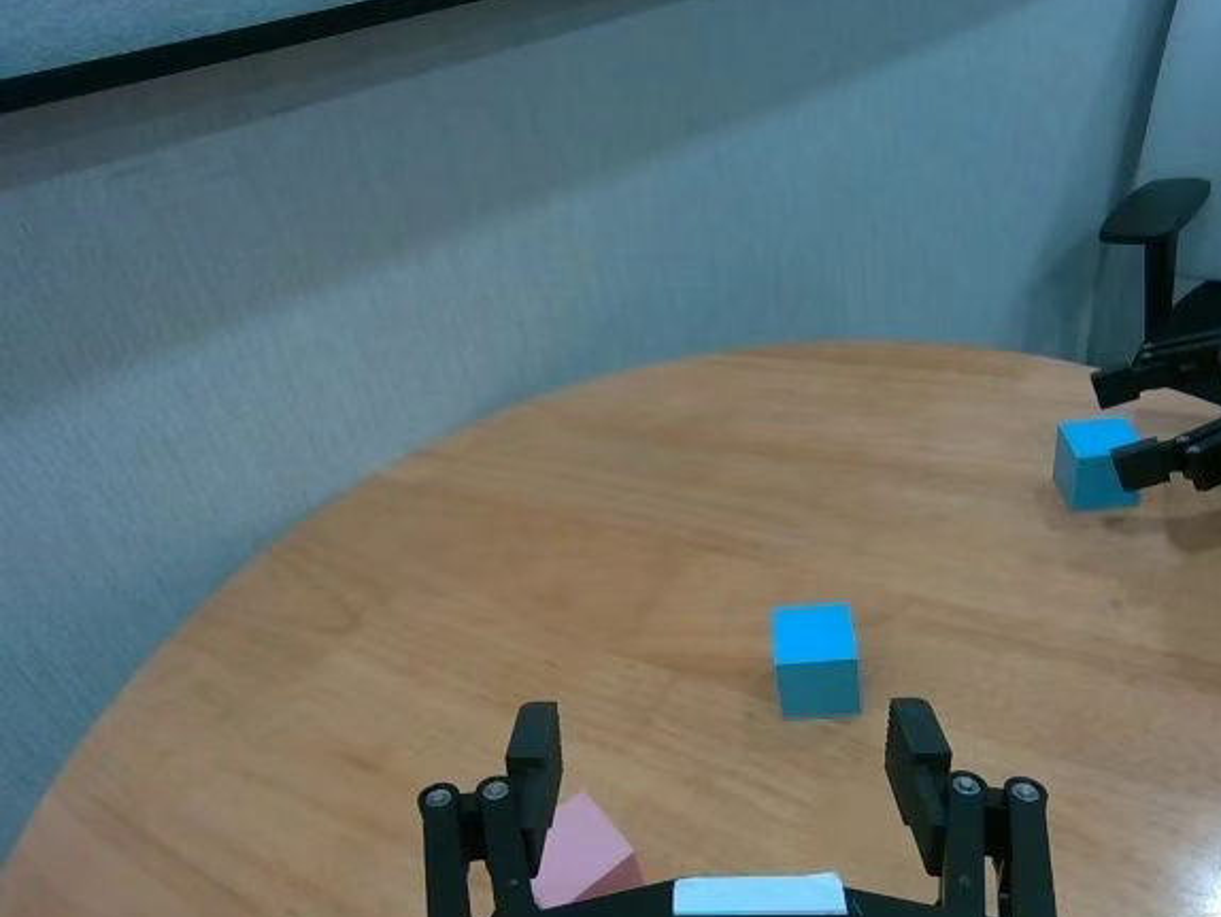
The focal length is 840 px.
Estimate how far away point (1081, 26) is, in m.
1.022
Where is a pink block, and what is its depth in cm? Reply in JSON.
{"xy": [588, 860], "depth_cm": 24.8}
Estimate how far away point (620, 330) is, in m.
0.646
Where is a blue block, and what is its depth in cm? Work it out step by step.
Pixel: (815, 635)
Endpoints: (812, 605), (820, 716)
Size in pixels = √((820 - 812)² + (716 - 605)²) = 111 px
Actual size ≈ 4.1 cm
Depth = focal length · actual size / size in pixels = 840 · 4.1 / 111 = 31.0 cm
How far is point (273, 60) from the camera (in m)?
0.424
